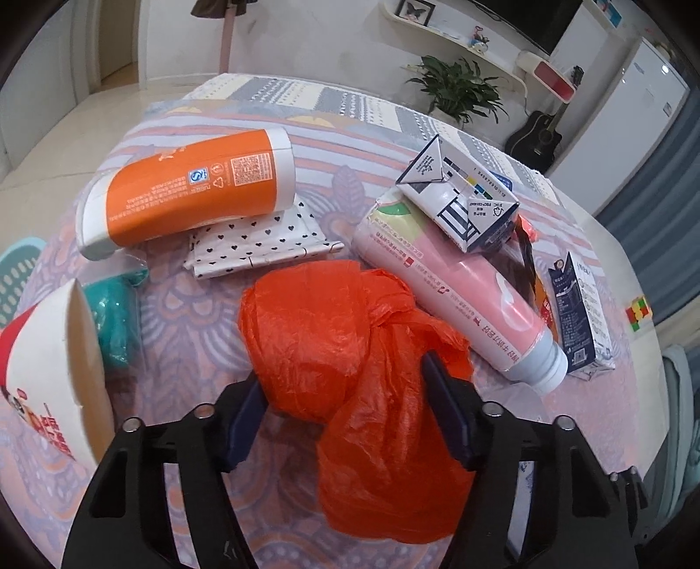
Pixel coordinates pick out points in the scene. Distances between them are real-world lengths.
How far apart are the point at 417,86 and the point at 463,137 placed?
4.250 feet

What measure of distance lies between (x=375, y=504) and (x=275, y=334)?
0.073 meters

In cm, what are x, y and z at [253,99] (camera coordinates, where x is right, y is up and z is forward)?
(-12.4, 24.4, 26.6)

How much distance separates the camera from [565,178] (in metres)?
1.348

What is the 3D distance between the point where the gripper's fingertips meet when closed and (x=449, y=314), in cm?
5.9

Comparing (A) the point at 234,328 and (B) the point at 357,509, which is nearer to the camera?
(B) the point at 357,509

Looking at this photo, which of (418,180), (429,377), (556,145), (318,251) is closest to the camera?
(429,377)

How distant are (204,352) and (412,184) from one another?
13.1 centimetres

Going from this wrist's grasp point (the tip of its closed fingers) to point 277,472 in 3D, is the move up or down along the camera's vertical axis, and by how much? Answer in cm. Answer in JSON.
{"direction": "down", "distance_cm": 4.7}

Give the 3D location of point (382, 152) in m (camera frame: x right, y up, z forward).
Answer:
(0.034, 0.142, 0.252)

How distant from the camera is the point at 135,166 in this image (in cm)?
8.6

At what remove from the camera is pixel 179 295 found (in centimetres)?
12.3

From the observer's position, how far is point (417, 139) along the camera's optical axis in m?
0.301

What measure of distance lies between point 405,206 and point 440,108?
1471 millimetres

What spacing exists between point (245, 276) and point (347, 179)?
0.397ft

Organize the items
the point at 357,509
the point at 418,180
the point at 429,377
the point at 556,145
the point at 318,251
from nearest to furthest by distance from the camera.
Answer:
the point at 357,509, the point at 429,377, the point at 418,180, the point at 318,251, the point at 556,145

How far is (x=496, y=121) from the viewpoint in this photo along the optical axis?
130.8 cm

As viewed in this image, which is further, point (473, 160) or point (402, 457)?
point (473, 160)

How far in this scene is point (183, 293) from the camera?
124mm

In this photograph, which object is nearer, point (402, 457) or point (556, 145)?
point (402, 457)

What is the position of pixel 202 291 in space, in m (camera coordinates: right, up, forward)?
(-0.079, -0.001, 0.129)

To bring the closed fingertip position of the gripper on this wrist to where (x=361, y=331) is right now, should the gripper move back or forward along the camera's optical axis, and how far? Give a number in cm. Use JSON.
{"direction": "back", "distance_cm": 3.1}

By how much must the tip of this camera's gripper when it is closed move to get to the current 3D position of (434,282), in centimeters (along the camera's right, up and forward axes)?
(4.3, 3.9, 0.3)

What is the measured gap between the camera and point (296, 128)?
234 mm

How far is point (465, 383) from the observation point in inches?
3.47

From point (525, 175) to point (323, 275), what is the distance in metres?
0.494

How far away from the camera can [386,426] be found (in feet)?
0.287
